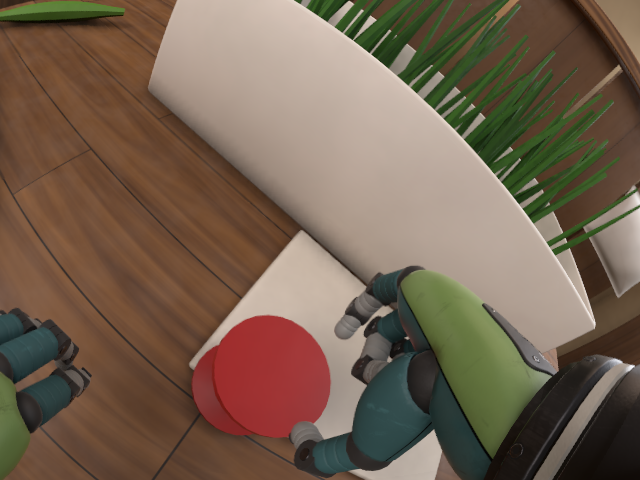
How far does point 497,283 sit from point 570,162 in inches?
58.44

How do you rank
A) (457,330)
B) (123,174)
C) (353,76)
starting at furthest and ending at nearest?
(123,174) > (353,76) > (457,330)

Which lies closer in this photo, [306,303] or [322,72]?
[322,72]

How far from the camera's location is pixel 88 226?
279mm

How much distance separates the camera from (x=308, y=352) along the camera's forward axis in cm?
24.5

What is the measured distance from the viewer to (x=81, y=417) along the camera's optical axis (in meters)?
0.183

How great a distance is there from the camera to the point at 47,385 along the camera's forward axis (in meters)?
0.087

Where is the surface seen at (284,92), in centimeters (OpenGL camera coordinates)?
(-4.5, 18.6, -35.4)

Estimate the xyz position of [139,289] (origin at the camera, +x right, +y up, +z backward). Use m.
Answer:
(-0.192, -0.053, -0.284)

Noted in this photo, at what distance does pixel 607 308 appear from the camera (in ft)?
5.560

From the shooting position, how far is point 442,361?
3.20 inches

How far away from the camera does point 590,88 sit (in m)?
0.981

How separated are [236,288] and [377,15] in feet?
5.137

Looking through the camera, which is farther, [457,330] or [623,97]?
[623,97]

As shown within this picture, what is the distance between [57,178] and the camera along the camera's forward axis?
0.908 feet

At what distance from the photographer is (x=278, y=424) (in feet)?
0.644

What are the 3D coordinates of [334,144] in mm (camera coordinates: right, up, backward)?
(18, 119, -370)

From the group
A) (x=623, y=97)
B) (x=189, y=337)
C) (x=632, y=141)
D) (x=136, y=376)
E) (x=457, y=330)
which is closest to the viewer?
(x=457, y=330)

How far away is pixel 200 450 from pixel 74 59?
25.89 inches

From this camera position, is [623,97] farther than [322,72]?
Yes

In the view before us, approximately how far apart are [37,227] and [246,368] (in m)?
0.283

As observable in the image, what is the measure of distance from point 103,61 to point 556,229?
103.9 cm

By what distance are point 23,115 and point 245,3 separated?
36.1 centimetres
